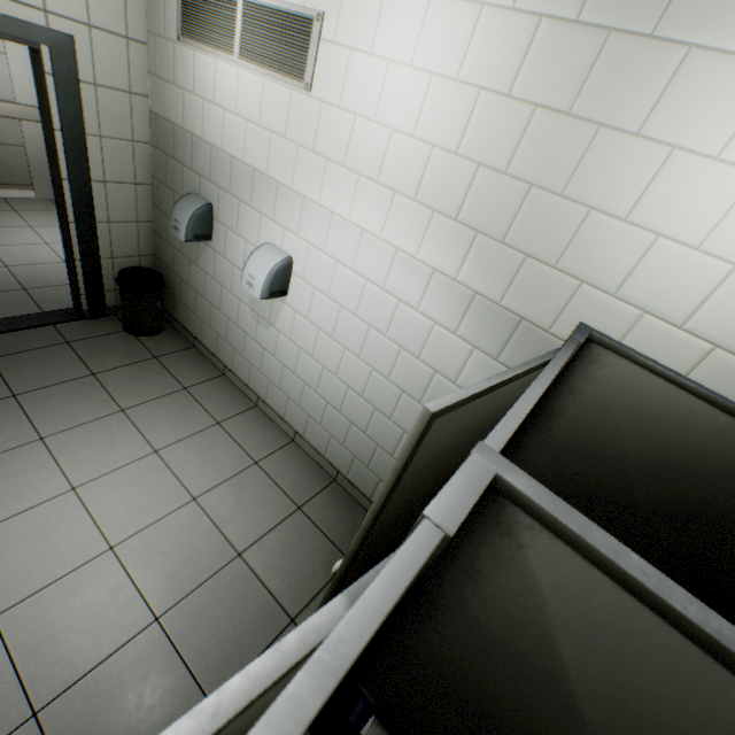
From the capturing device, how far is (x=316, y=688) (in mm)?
346

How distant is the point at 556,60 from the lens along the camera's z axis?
1.35 m

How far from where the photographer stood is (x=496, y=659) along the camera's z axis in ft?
2.61

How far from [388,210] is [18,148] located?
19.2 feet

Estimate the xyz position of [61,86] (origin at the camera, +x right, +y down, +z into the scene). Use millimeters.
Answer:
(-2111, -1937, 2535)

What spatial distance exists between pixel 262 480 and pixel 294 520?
15.6 inches

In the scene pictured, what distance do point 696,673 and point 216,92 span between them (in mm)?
3357

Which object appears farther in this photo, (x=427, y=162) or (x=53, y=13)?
(x=53, y=13)

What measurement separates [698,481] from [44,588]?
3032 mm

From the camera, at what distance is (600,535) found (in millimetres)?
601

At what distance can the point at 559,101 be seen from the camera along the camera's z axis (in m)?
1.38

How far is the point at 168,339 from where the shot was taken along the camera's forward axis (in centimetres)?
367

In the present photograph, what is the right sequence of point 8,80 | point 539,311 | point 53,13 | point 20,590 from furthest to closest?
point 8,80 → point 53,13 → point 20,590 → point 539,311

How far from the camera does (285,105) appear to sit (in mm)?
2154

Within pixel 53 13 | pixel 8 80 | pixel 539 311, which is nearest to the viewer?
pixel 539 311

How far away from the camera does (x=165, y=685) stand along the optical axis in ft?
5.70

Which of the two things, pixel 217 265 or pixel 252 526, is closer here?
pixel 252 526

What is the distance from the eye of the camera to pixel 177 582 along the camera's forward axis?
6.80ft

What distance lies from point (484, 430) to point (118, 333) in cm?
365

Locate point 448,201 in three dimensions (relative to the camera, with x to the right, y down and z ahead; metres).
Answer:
(0.38, -0.79, 1.75)

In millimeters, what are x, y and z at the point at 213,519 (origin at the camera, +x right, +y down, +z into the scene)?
(-1011, 996, 2406)

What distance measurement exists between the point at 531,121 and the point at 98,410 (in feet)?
10.8

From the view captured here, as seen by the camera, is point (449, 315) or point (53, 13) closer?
point (449, 315)
